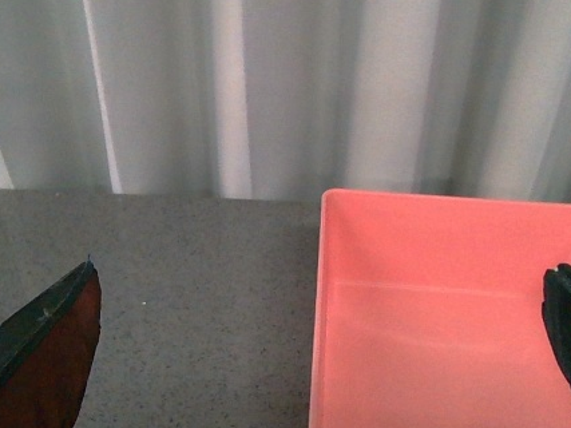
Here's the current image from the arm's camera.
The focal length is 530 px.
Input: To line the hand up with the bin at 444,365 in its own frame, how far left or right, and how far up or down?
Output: 5.4 inches to the right; 11.7 inches down
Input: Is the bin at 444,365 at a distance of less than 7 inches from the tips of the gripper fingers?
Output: no
